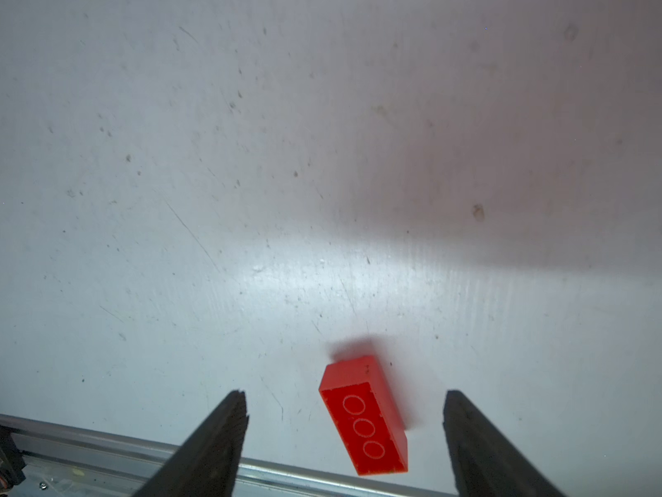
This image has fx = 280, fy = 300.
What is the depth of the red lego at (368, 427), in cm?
15.7
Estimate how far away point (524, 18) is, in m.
0.108
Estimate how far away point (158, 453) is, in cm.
24.8
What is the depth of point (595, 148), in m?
0.116
